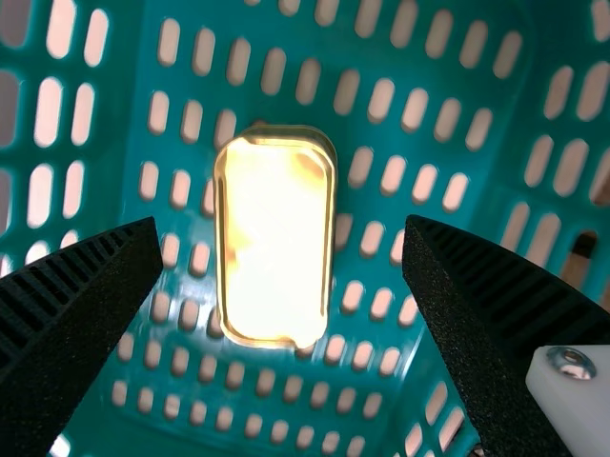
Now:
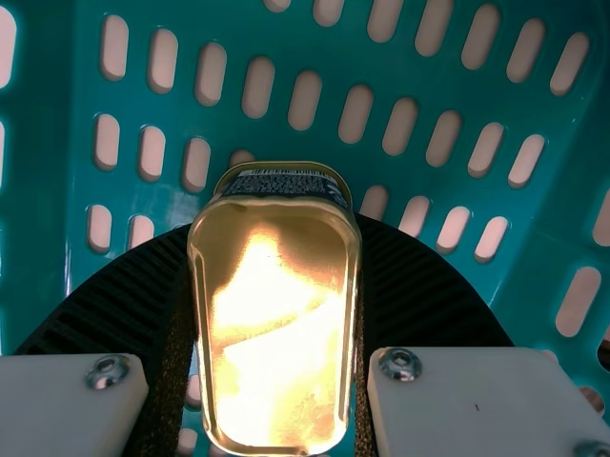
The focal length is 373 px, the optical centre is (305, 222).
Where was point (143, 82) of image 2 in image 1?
[188, 67]
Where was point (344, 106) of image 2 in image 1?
[337, 85]
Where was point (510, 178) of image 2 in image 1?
[467, 143]
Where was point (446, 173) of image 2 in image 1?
[418, 138]
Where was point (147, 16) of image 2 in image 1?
[193, 19]
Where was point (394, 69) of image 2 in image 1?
[374, 57]
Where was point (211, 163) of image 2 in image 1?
[236, 129]
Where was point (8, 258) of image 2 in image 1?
[86, 196]
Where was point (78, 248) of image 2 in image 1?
[132, 198]
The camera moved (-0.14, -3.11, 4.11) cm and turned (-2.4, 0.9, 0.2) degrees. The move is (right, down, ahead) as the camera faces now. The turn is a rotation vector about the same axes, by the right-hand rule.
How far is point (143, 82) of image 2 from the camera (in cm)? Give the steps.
Same point in image 1: (188, 67)
Lens distortion: small
Corrected for the turn = (188, 67) rotated by (2.4, -0.9, -0.2) degrees = (179, 48)
Shift in x = 179 - 143 = 36 px
Pixels from centre = 179 - 305 = -126 px
Depth = (focal length * move right - pixels from centre * move ahead) / shift = (373 * (-0.14) - (-126) * 4.11) / 36 = (-52.22 - (-517.86)) / 36 = 465.64 / 36 = 12.9 cm
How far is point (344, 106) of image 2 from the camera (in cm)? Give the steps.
Same point in image 1: (337, 85)
Lens distortion: small
Corrected for the turn = (337, 85) rotated by (2.4, -0.9, -0.2) degrees = (331, 67)
Shift in y = 67 - 106 = -39 px
Pixels from centre = 67 - 222 = -155 px
Depth = (focal length * move down - pixels from centre * move ahead) / shift = (373 * (-3.11) - (-155) * 4.11) / (-39) = (-1160.03 - (-637.05)) / (-39) = -522.98 / (-39) = 13.4 cm
